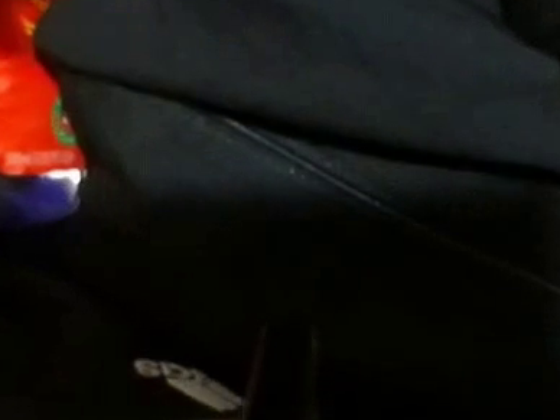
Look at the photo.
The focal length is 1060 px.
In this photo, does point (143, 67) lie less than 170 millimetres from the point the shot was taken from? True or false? false
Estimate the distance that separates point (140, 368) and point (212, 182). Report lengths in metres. 0.043 metres
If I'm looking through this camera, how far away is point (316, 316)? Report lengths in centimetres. 22.7 centimetres
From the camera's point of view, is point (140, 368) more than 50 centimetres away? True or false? false
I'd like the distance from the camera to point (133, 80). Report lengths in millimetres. 232 millimetres
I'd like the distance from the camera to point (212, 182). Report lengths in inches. 9.3 inches
